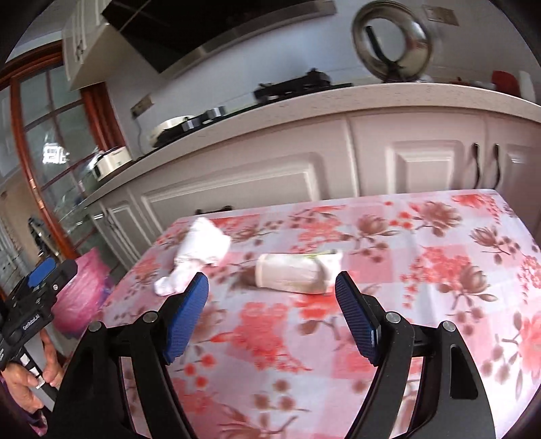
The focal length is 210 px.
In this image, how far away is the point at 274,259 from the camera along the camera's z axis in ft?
0.749

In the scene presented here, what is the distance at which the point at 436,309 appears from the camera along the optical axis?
0.152 meters

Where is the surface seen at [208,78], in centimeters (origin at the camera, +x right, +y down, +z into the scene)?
(-32.5, -73.9, 84.5)

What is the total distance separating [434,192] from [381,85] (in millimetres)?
218

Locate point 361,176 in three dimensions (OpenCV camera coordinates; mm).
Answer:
(172, -90, 372)

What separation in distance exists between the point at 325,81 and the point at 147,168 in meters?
0.541

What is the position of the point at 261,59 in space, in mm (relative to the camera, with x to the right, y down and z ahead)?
(-48, -738, 728)

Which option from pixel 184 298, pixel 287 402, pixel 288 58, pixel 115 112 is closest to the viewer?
pixel 184 298

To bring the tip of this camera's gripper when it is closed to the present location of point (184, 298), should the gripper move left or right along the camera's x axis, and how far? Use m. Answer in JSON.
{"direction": "left", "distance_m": 0.042}

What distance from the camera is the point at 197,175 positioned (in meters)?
0.498

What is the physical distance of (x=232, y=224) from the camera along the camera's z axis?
43.6 cm

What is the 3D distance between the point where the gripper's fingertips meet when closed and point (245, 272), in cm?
17.9

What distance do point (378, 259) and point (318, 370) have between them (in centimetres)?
15.5

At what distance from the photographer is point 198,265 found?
311mm

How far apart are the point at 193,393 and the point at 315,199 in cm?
40.4

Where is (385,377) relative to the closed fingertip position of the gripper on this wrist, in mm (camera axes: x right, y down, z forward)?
(32, 9, -87)

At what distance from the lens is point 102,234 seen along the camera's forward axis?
104.8cm

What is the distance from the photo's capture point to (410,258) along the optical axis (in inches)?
8.68

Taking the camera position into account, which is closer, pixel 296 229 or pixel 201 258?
pixel 201 258

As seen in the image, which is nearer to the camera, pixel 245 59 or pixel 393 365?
pixel 393 365

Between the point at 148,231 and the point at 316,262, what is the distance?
0.788 metres

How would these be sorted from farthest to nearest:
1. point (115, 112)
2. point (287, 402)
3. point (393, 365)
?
point (115, 112) > point (287, 402) > point (393, 365)

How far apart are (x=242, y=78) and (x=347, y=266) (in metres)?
0.956

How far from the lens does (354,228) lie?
1.003 ft

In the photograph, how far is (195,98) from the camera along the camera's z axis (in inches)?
36.68

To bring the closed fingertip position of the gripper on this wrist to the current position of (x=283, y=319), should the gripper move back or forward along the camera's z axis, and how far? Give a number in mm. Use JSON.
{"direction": "forward", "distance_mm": 85}

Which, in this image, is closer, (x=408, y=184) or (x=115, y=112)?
(x=408, y=184)
